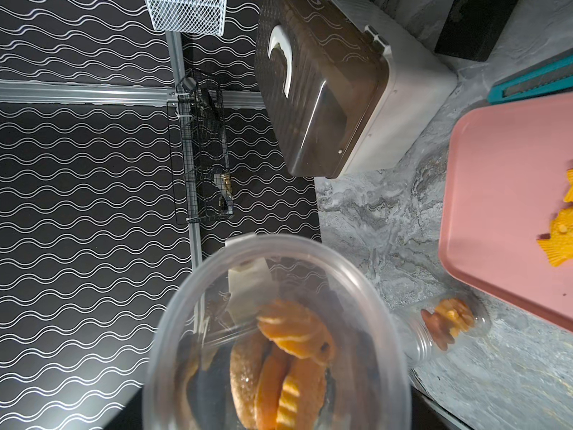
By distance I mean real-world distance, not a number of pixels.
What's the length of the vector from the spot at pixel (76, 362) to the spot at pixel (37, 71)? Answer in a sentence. The estimated distance from the spot at pixel (37, 71) to the spot at pixel (76, 362) is 26.7 inches.
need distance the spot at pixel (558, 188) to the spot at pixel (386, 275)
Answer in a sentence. The direct distance between the spot at pixel (558, 188) and the spot at pixel (386, 275) works out to 11.9 inches.
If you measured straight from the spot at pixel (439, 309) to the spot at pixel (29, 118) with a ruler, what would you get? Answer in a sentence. The distance of the spot at pixel (439, 309) from the spot at pixel (29, 118) is about 39.5 inches.
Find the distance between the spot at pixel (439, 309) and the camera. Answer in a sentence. The camera is separated from the spot at pixel (439, 309) by 13.8 inches.
